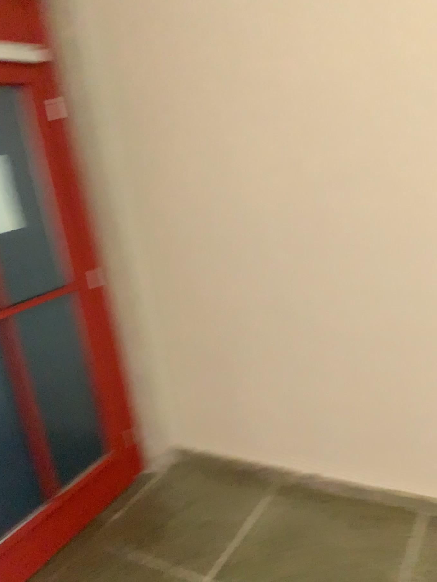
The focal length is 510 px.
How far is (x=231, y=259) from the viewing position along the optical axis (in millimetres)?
2323

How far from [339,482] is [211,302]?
102 cm

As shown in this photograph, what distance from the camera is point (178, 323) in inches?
102

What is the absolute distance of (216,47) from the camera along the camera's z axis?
205 cm

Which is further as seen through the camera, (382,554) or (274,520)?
(274,520)

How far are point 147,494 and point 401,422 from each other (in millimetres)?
1301

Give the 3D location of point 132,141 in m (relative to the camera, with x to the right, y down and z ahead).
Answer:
(-0.40, -0.70, 2.41)

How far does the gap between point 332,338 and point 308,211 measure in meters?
0.55

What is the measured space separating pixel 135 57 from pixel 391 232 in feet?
4.42

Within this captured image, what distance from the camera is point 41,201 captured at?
2243 millimetres

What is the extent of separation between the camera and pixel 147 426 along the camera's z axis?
282 centimetres

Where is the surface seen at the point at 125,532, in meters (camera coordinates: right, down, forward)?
(-0.42, 1.10, 2.34)

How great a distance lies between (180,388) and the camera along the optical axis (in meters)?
2.72

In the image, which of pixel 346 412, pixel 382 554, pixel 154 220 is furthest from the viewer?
pixel 154 220

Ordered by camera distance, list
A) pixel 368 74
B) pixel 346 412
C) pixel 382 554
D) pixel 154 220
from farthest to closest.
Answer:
pixel 154 220, pixel 346 412, pixel 382 554, pixel 368 74

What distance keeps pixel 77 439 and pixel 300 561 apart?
3.76ft

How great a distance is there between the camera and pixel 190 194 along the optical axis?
7.66ft

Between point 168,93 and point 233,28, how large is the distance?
397mm

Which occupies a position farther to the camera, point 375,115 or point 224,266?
point 224,266

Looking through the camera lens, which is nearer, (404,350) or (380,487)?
(404,350)

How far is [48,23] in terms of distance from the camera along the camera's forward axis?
227 centimetres

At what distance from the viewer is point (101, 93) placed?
7.80 feet

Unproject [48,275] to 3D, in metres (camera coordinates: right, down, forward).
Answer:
(-0.76, -0.07, 2.29)
